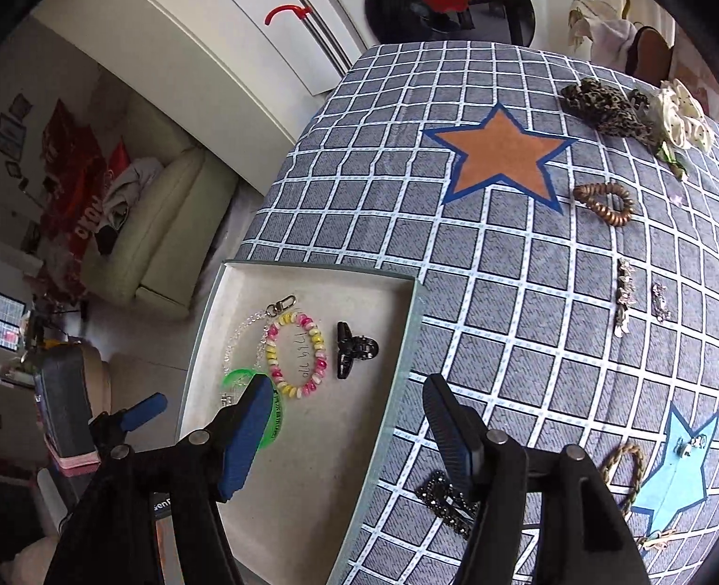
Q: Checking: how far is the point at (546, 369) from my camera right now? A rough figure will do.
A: Approximately 0.17 metres.
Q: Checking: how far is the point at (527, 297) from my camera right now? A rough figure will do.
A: Approximately 0.19 metres.
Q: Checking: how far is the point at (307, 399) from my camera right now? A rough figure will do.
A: Approximately 0.23 metres.
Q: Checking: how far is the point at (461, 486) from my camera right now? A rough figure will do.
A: Approximately 0.07 metres.
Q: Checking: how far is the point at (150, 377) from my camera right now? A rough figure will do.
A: Approximately 1.22 metres.
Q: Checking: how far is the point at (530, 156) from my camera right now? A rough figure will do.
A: Approximately 0.22 metres.
